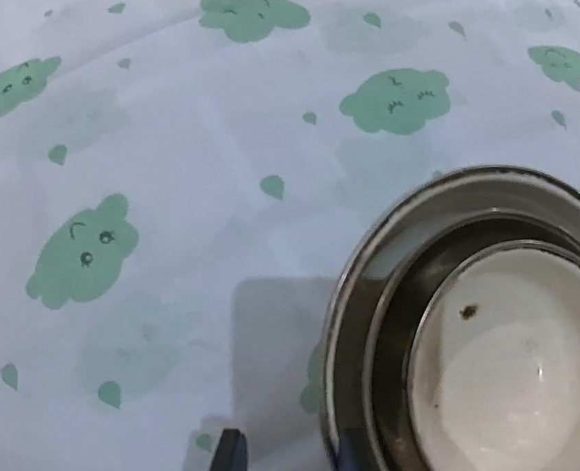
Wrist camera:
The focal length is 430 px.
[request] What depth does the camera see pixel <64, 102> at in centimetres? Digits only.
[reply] 21.6
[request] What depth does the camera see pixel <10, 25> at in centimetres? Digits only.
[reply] 23.6
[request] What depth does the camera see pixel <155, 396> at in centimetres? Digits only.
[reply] 17.5
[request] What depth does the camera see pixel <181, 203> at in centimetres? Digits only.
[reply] 20.3
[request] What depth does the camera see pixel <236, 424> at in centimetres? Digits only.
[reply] 17.4
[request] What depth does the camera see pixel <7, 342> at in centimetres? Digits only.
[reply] 17.6
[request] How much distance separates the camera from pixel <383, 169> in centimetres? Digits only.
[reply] 21.6
